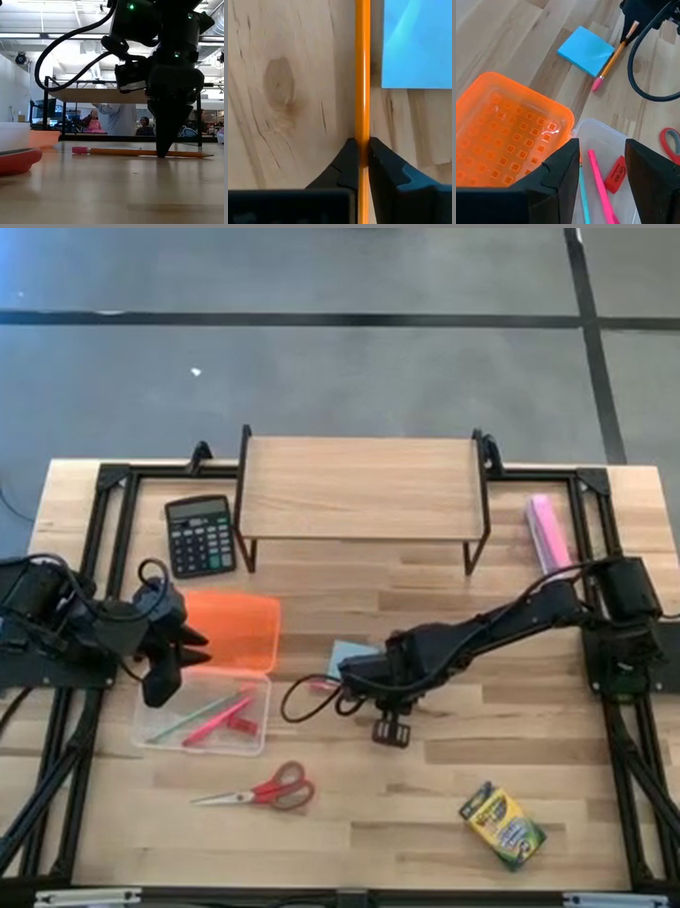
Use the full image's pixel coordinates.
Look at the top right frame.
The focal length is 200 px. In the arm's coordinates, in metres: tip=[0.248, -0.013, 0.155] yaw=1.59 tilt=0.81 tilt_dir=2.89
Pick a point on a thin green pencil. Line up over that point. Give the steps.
Thin green pencil: pixel (583, 199)
Spot straight below the gripper: (559, 181)
Gap right in the image: about 0.032 m
Gap up in the image: about -0.023 m
Image right, in the arm's axes = (cos(yaw), sin(yaw)) = (cos(1.59), sin(1.59)) = (-0.019, 1.000)
Image up, in the arm's axes = (-sin(yaw), cos(yaw)) = (-1.000, -0.019)
Move = gap right * image right + gap up * image up = 0.032 * (-0.019, 1.000) + (-0.023) * (-1.000, -0.019) = (0.022, 0.032) m
Goal = tip + move = (0.248, -0.013) + (0.022, 0.032) = (0.270, 0.019) m
Length of the move = sqrt(0.022^2 + 0.032^2) = 0.039 m
Lined up before the move (within 0.02 m)? 0.039 >= 0.02, so no
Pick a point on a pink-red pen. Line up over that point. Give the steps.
Pink-red pen: pixel (601, 186)
Spot straight below the gripper: (559, 181)
Gap right in the image: about 0.055 m
Gap up in the image: about -0.006 m
Image right, in the arm's axes = (cos(yaw), sin(yaw)) = (cos(1.59), sin(1.59)) = (-0.019, 1.000)
Image up, in the arm's axes = (-sin(yaw), cos(yaw)) = (-1.000, -0.019)
Move = gap right * image right + gap up * image up = 0.055 * (-0.019, 1.000) + (-0.006) * (-1.000, -0.019) = (0.005, 0.055) m
Goal = tip + move = (0.248, -0.013) + (0.005, 0.055) = (0.253, 0.042) m
Length of the move = sqrt(0.005^2 + 0.055^2) = 0.055 m
Lined up before the move (within 0.02 m)? 0.055 >= 0.02, so no
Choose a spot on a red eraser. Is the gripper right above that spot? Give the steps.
Red eraser: pixel (616, 174)
Spot straight below the gripper: (559, 181)
Gap right in the image: about 0.077 m
Gap up in the image: about 0.010 m
Image right, in the arm's axes = (cos(yaw), sin(yaw)) = (cos(1.59), sin(1.59)) = (-0.019, 1.000)
Image up, in the arm's axes = (-sin(yaw), cos(yaw)) = (-1.000, -0.019)
Move = gap right * image right + gap up * image up = 0.077 * (-0.019, 1.000) + 0.010 * (-1.000, -0.019) = (-0.011, 0.077) m
Goal = tip + move = (0.248, -0.013) + (-0.011, 0.077) = (0.237, 0.064) m
Length of the move = sqrt((-0.011)^2 + 0.077^2) = 0.078 m
Lined up (within 0.02 m)? 0.078 >= 0.02, so no
